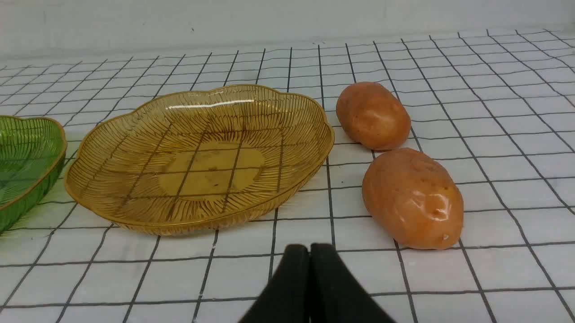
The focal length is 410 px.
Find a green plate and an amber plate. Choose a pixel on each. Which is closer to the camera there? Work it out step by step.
Green plate: pixel (27, 157), depth ≈ 45.4 cm
Amber plate: pixel (202, 222), depth ≈ 31.0 cm
Comparison: 31.0 < 45.4
Closer to the camera: amber plate
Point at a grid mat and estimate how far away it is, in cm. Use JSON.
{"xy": [494, 135], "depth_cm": 43.7}
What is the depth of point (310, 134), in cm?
43.1
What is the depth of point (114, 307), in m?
0.290
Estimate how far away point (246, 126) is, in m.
0.481
